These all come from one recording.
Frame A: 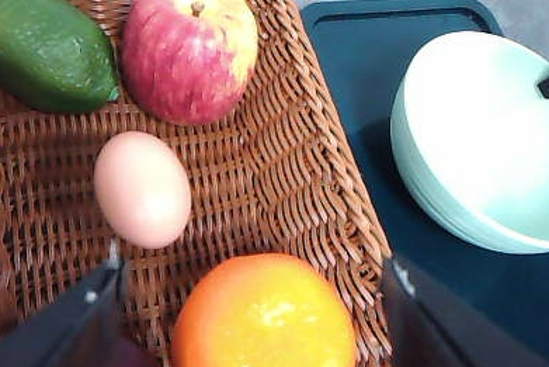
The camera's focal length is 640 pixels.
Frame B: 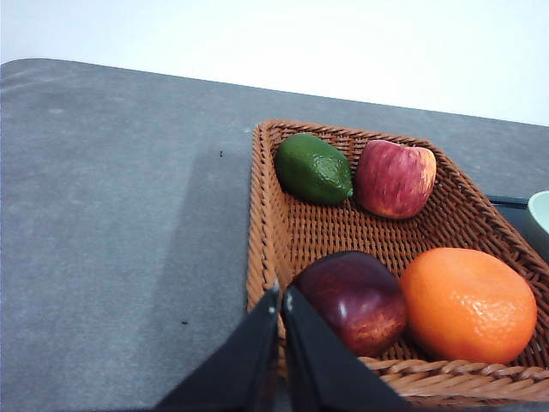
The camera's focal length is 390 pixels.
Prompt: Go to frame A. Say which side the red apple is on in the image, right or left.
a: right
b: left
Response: b

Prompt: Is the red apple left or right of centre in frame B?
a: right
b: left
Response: a

